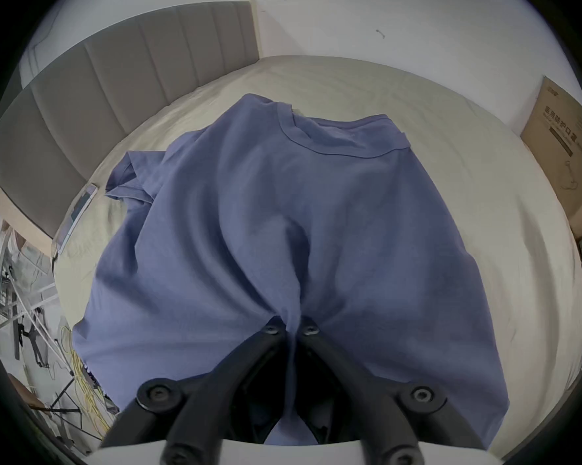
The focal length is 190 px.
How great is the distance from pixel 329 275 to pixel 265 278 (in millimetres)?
42

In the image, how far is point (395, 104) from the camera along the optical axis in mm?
267

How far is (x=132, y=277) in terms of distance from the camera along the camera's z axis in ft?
0.411

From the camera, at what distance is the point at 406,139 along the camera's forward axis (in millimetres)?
184

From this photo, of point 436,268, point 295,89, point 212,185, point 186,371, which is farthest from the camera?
point 295,89

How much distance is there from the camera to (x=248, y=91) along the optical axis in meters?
0.322

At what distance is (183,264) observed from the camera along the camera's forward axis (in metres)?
0.117

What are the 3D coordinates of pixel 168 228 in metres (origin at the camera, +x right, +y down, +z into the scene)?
(-0.095, -0.004, 0.125)

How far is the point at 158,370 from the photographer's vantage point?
0.300 feet

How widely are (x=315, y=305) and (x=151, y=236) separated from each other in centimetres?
14.0

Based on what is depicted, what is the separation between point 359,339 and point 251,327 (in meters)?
0.072

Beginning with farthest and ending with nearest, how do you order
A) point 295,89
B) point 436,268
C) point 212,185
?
point 295,89 > point 212,185 > point 436,268

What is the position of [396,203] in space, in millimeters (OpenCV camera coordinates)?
(92, -25, 145)

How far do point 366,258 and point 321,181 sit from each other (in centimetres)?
7.3

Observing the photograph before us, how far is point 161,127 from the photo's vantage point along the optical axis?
29.0 cm

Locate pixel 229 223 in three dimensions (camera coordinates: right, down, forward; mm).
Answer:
(-46, -7, 133)

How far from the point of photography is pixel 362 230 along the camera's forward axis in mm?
134

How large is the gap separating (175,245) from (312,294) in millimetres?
103

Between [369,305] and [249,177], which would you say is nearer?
[369,305]

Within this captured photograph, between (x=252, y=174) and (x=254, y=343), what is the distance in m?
0.126

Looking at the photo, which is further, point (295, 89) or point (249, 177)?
point (295, 89)

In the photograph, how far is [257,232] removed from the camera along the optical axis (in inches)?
4.99

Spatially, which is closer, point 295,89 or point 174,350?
point 174,350
